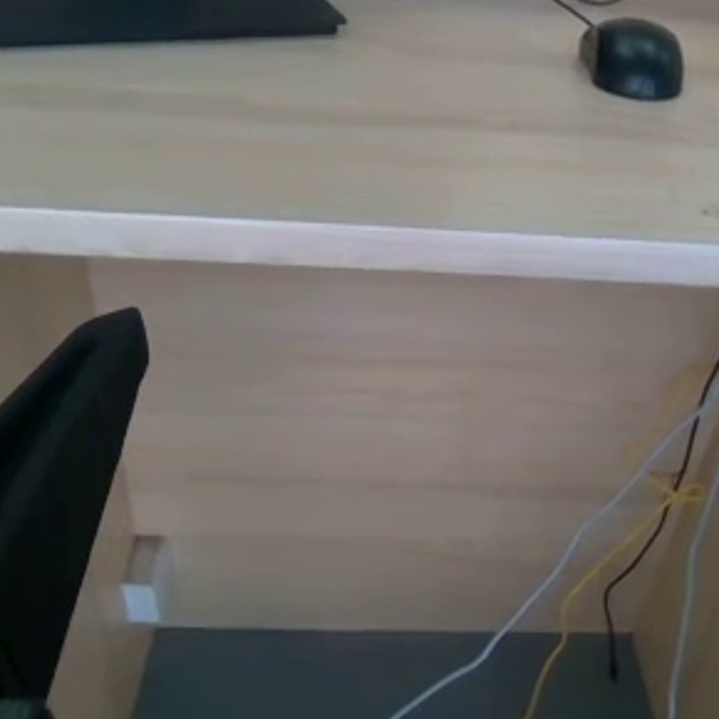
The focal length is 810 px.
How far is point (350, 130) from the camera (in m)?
0.380
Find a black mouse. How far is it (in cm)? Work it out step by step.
Position in the image: (633, 58)
Edge pixels: (583, 59), (683, 59)
Size in the image = 683 − 583 = 100 px
Actual size ≈ 5.5 cm
Depth = focal length × actual size / size in the image = 810 × 5.5 / 100 = 44.5 cm
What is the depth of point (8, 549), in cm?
8.4
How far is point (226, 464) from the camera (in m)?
1.035
